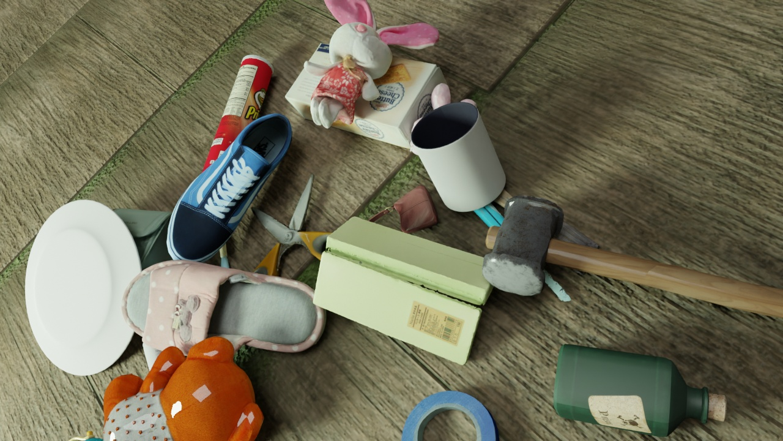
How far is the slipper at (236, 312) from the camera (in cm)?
67.2
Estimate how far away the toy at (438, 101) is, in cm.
70.7
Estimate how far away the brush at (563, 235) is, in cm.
61.9
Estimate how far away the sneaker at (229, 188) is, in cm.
74.2
